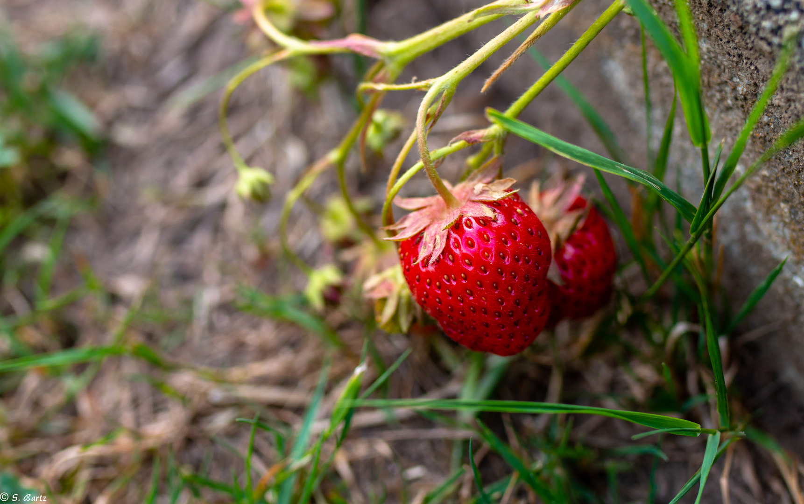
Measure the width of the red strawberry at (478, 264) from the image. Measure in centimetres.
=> approx. 2.5 centimetres
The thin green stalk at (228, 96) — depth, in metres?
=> approx. 0.160 metres
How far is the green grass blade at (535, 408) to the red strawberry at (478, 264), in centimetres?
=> approx. 2.7 centimetres
